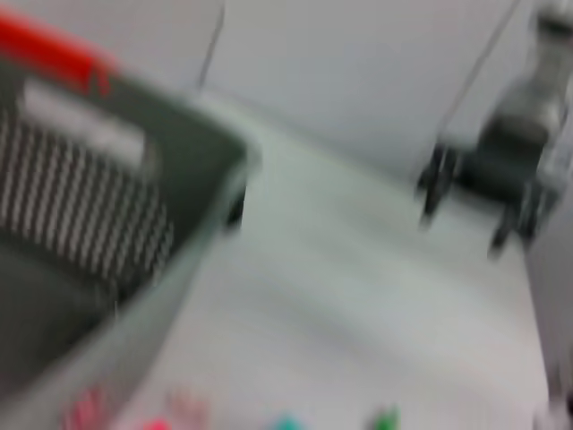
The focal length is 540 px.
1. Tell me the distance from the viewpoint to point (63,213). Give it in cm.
41.4
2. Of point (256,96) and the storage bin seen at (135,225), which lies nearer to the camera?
storage bin seen at (135,225)
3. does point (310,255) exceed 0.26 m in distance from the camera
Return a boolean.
true
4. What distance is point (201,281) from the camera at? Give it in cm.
50.3
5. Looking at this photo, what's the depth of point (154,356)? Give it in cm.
37.2
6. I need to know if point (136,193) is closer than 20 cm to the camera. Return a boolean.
false
